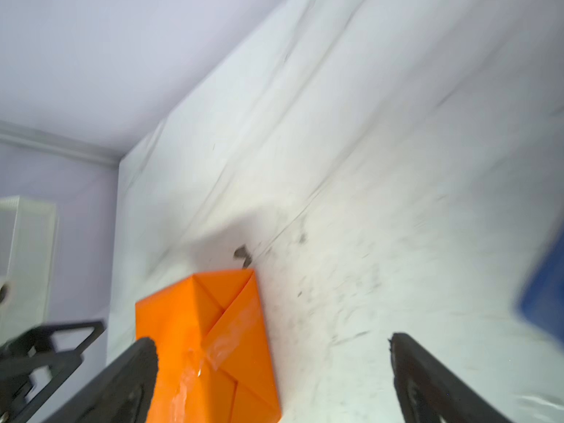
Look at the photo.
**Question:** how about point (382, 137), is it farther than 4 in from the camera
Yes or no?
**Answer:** yes

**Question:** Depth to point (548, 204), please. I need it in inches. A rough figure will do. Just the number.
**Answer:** 5

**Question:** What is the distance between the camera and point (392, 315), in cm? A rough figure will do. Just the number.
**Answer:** 18

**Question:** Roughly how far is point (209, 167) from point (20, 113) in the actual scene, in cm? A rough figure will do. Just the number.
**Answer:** 49

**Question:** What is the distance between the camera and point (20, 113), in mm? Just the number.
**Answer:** 489

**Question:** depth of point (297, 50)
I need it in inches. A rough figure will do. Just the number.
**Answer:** 10

